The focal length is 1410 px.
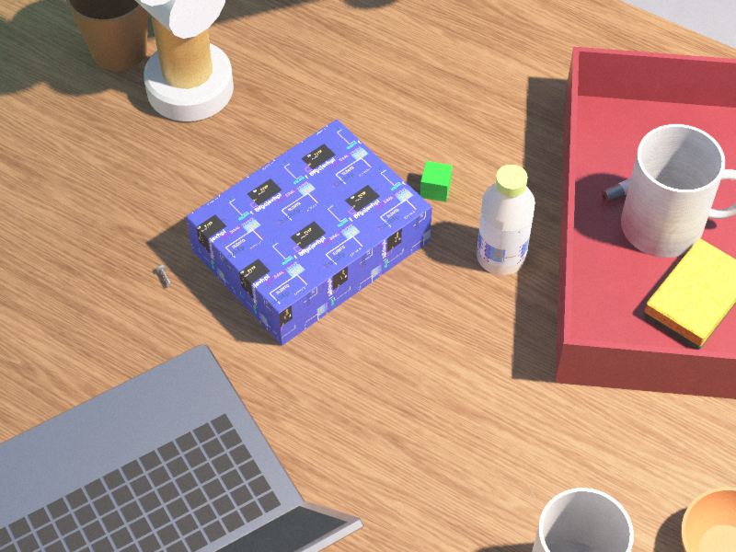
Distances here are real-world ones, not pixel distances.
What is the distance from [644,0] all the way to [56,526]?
1.976m

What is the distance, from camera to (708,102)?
158.7cm

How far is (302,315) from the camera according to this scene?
140.5cm

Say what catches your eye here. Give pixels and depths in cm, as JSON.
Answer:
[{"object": "cube", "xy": [436, 181], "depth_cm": 149.9}, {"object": "bottle", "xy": [505, 222], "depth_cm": 139.1}]

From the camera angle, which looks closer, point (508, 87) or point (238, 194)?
point (238, 194)

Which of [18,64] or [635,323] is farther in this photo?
[18,64]

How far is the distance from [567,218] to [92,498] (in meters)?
0.539

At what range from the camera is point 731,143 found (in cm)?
156.0

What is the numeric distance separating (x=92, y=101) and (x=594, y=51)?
56.4 centimetres

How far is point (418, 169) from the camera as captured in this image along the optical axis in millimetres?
1545

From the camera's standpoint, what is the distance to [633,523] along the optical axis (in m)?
1.314

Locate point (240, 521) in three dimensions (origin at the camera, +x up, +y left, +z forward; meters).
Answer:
(-0.226, 0.117, 1.302)

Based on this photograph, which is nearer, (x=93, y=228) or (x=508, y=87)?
(x=93, y=228)

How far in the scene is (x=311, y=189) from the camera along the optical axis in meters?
1.452

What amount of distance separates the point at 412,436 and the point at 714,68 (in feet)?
1.760

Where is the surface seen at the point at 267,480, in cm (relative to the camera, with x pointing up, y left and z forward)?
(-19.2, 9.4, 132.5)

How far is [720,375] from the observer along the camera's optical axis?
1.353 m

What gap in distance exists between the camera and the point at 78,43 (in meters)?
1.648
